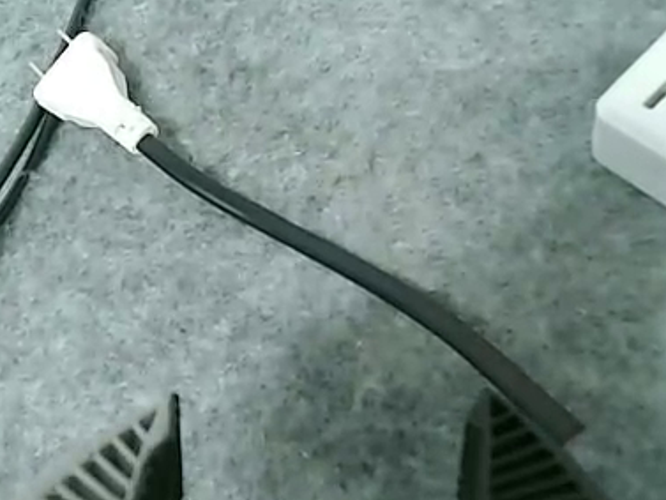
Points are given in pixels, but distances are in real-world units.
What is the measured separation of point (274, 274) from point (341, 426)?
35mm

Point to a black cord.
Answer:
(355,280)

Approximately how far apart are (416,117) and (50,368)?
0.315ft

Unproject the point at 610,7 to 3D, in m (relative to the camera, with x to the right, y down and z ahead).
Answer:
(0.055, -0.048, 0.167)

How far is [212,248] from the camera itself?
171 millimetres

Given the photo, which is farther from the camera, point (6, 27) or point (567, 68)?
point (6, 27)

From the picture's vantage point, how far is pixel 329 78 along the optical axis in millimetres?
179

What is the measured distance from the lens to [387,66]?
176 mm

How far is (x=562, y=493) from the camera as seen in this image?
0.102m

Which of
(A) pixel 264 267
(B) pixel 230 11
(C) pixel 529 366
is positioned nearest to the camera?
(C) pixel 529 366

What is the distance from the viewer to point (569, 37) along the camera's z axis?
0.167 m

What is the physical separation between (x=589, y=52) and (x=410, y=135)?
0.038 metres

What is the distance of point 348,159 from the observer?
0.170 metres

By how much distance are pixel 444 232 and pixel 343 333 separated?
28mm

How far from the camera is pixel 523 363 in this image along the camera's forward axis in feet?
0.480

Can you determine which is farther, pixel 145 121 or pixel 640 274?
pixel 145 121

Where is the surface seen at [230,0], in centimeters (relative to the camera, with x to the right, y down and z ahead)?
(-2.5, -6.0, 19.5)

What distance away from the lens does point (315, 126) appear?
0.176 metres
